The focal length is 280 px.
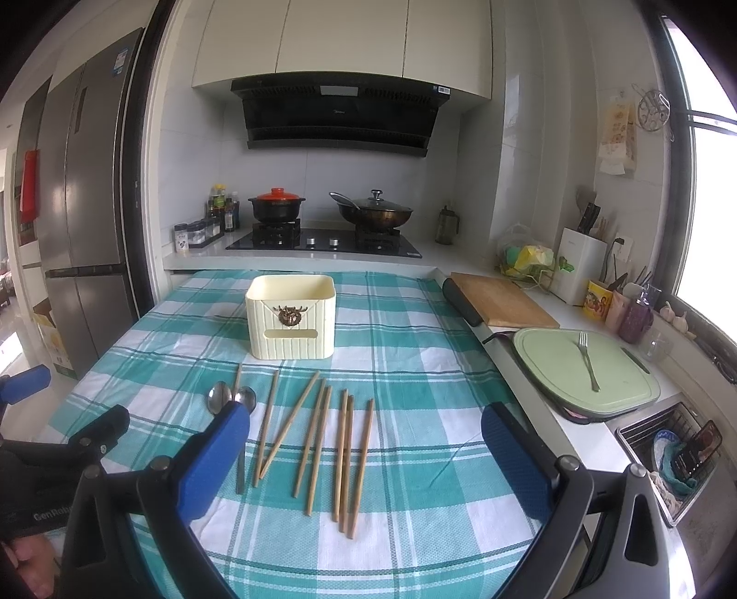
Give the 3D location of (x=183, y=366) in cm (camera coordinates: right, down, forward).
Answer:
(-34.6, 9.1, 45.6)

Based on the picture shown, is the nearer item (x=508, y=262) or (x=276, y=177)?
(x=508, y=262)

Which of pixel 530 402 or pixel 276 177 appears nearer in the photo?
pixel 530 402

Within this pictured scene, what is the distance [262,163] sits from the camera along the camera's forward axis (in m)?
1.234

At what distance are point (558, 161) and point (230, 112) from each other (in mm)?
1544

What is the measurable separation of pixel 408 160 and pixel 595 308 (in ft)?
3.623

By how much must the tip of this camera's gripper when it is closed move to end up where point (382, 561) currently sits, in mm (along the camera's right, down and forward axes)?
(18, 214, 83)

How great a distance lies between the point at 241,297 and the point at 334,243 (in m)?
0.430

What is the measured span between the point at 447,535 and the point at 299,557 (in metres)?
0.163

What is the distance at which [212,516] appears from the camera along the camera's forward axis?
0.227 metres

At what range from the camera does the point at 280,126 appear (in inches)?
40.91

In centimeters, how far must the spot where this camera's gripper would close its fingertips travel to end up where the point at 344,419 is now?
29.1

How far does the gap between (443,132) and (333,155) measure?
590 millimetres

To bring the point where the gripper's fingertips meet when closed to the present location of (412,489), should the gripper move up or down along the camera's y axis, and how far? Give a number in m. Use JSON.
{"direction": "down", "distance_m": 0.174}

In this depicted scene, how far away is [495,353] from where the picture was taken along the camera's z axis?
0.527m

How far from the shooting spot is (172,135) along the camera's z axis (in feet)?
2.381

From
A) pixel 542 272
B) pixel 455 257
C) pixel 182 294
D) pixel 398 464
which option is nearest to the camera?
pixel 398 464

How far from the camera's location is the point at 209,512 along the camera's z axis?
9.15 inches

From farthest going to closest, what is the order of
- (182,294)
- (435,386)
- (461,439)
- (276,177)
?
1. (276,177)
2. (182,294)
3. (435,386)
4. (461,439)

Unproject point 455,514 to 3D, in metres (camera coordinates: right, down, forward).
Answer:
(0.109, 0.234, 0.266)

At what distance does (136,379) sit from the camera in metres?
0.395

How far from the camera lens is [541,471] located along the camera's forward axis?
0.213ft

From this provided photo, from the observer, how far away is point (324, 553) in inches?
8.52

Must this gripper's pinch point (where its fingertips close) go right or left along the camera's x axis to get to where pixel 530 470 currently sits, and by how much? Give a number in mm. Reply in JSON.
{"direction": "right", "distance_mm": 52}

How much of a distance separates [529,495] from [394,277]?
90.2cm

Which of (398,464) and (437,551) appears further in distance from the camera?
(398,464)

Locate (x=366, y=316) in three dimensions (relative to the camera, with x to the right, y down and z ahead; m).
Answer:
(0.007, -0.006, 0.700)
